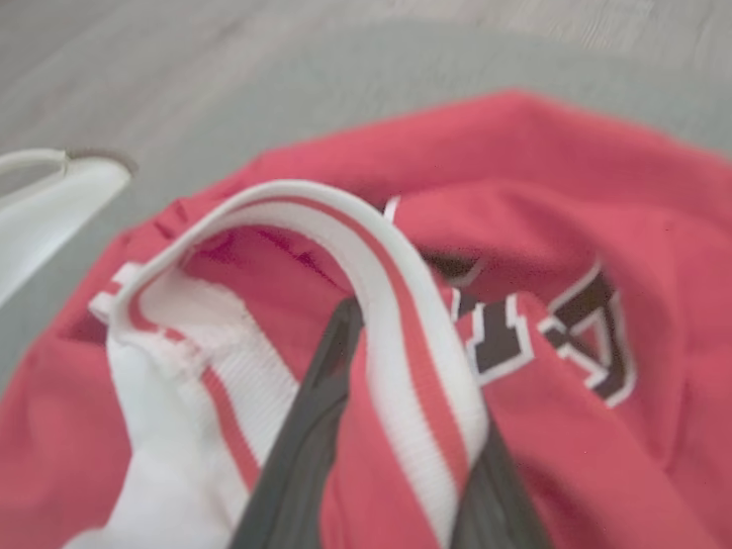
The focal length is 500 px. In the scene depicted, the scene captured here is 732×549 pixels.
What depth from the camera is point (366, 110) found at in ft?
0.744

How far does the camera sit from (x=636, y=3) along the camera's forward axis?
94.7cm

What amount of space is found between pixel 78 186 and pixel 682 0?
1123mm

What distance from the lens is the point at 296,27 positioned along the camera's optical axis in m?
0.977

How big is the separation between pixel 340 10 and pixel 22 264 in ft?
2.517

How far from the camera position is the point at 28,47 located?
3.326 ft

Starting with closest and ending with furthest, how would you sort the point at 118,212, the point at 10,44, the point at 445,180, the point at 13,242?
the point at 445,180 → the point at 118,212 → the point at 13,242 → the point at 10,44

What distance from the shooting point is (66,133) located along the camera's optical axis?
0.847 metres

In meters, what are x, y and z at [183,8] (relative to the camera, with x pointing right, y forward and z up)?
(-0.386, 1.051, 0.564)

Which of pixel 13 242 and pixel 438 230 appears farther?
pixel 13 242

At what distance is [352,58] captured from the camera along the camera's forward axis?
0.836ft

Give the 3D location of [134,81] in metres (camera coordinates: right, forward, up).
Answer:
(-0.425, 0.920, 0.356)

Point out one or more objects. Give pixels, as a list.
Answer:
- garment [701,291]

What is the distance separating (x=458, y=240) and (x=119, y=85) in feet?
3.189

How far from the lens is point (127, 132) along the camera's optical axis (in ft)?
2.771

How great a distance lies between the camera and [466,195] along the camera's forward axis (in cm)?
15.0

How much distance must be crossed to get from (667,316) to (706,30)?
1.065 m

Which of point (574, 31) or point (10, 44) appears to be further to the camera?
point (10, 44)
